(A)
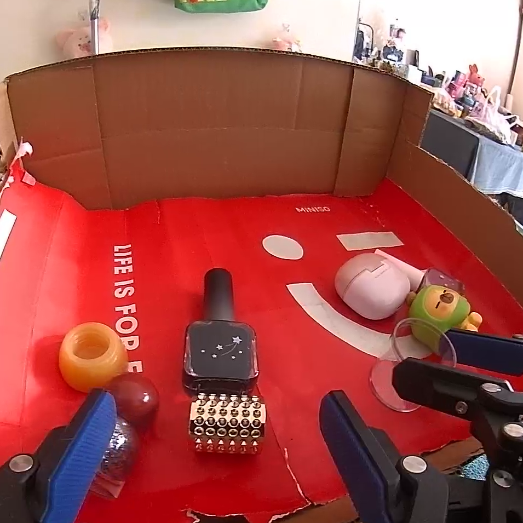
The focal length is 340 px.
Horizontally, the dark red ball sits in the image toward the left.
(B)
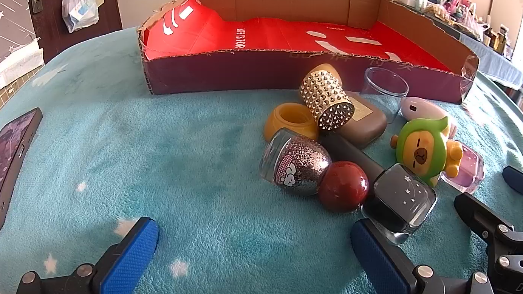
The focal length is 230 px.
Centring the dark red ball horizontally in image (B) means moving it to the left.
